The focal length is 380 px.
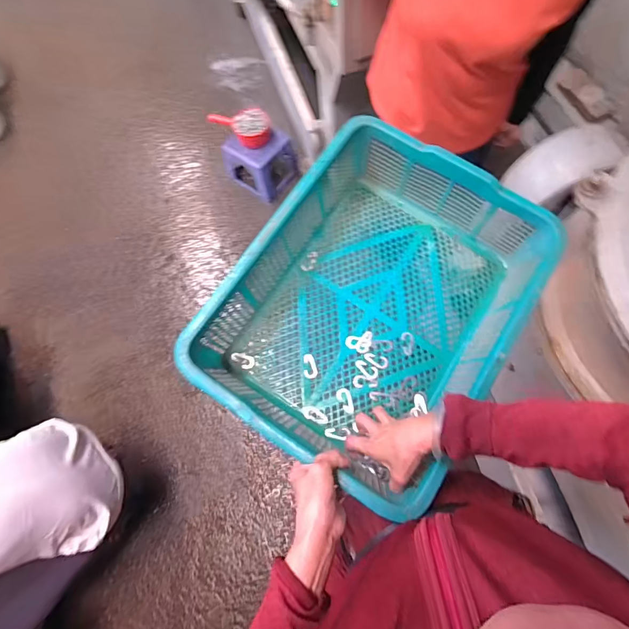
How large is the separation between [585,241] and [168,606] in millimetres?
1568

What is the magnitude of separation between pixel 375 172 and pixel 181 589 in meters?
1.432

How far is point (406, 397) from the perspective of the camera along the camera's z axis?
0.591m

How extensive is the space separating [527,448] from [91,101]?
8.326ft

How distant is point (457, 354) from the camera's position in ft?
1.961

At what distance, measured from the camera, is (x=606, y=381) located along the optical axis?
61.7 centimetres

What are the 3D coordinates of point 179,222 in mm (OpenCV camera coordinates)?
(-589, -408, 1718)

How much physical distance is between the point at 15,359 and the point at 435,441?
1771mm

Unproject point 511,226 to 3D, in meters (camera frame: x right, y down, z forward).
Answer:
(0.315, -0.140, 0.583)

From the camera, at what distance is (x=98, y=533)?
1073 millimetres

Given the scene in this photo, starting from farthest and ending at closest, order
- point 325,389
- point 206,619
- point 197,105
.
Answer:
point 197,105 → point 206,619 → point 325,389

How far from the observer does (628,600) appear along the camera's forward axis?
0.651ft

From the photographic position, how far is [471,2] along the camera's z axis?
0.628 m

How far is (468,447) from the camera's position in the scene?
0.401 meters

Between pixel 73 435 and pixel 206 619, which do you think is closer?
pixel 73 435

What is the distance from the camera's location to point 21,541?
37.07 inches

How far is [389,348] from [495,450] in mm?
245

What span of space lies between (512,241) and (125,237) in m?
1.662

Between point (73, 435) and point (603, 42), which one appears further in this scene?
point (603, 42)

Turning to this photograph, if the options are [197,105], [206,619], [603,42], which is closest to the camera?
[206,619]

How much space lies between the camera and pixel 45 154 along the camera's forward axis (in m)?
1.890

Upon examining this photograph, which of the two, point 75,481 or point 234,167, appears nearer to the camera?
point 75,481

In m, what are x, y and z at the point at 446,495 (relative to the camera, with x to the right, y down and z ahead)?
(0.171, 0.231, 0.478)
